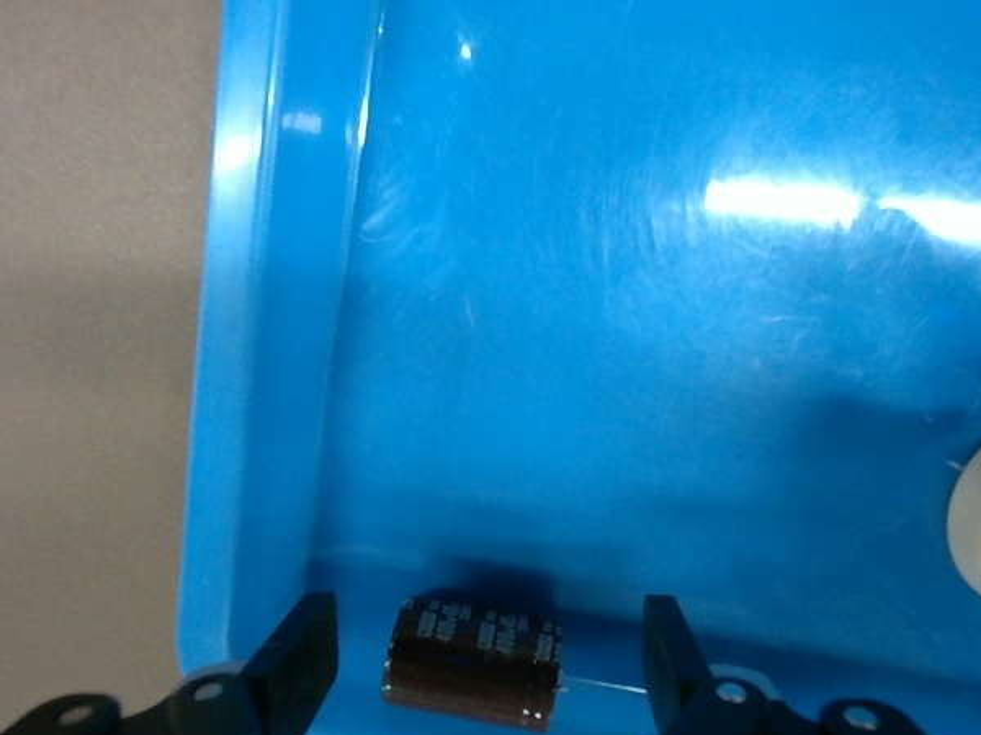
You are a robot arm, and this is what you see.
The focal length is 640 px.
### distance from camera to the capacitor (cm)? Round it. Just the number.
17

